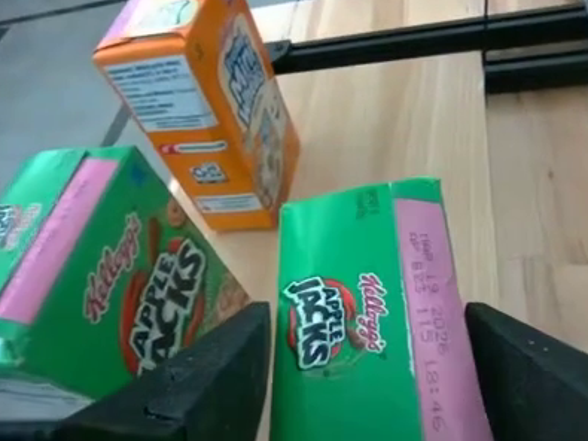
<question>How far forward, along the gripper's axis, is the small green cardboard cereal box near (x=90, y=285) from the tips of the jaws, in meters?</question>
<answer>Roughly 0.024 meters</answer>
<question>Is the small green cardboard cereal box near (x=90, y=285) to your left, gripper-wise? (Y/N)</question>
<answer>Y</answer>
